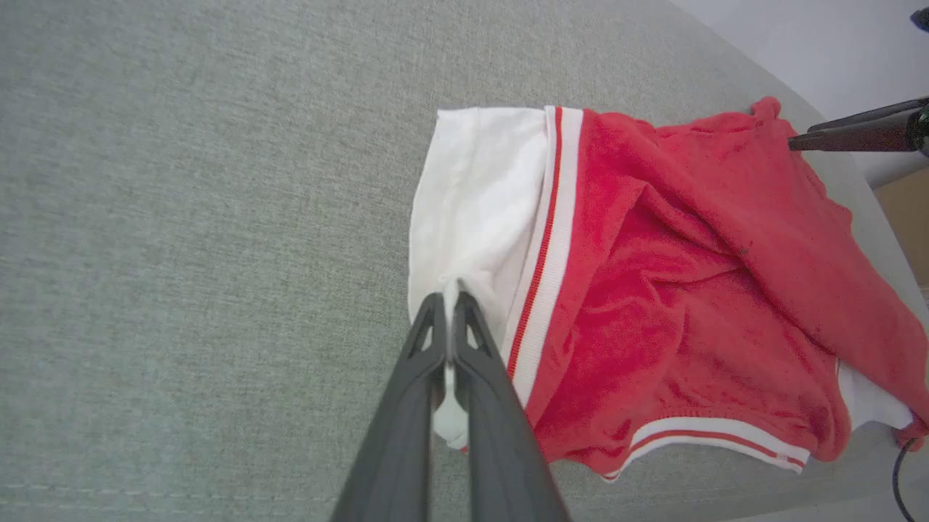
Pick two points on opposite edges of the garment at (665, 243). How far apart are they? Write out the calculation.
Actual size ≈ 18.2 cm
Opposite edges: (661, 126), (672, 443)
Size in pixels = sqrt((672 - 661)^2 + (443 - 126)^2) = 317 px
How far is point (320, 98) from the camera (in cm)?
14.0
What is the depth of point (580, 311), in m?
0.153
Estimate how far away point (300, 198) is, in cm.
13.0
